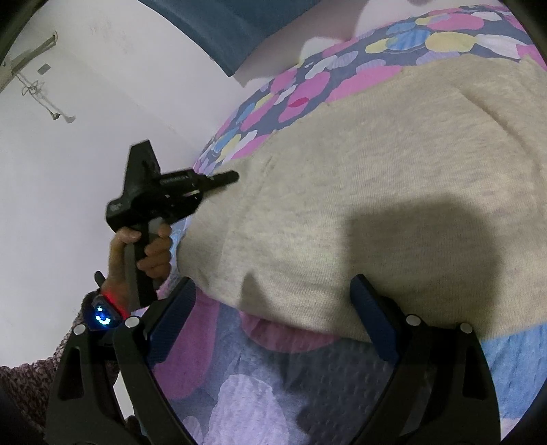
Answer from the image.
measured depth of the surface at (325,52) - 46.1 centimetres
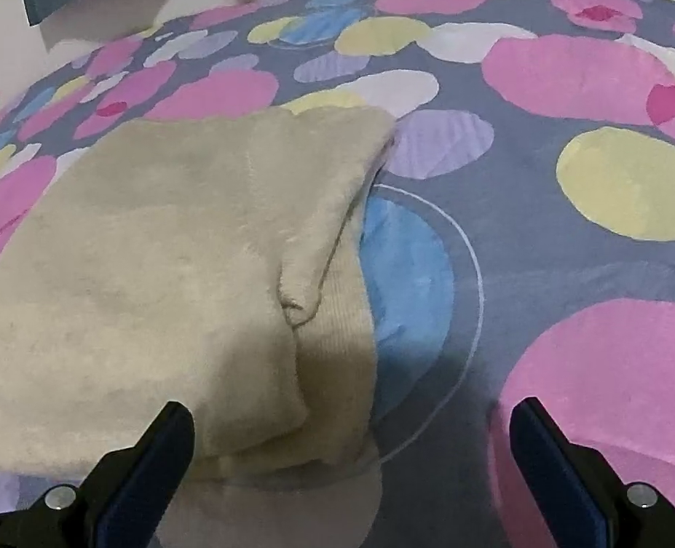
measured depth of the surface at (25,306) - 17.7 centimetres
